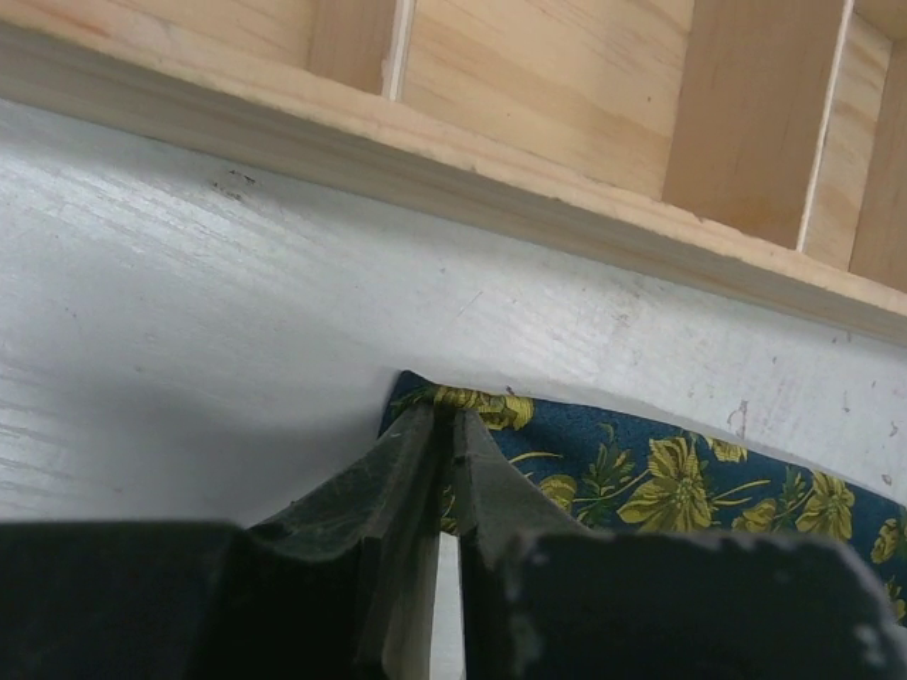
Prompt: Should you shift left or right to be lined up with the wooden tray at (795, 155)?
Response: right

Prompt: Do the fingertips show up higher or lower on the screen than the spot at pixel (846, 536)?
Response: higher

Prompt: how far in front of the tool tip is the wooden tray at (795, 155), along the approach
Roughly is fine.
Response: about 5 centimetres

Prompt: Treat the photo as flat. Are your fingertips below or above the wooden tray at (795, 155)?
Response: below

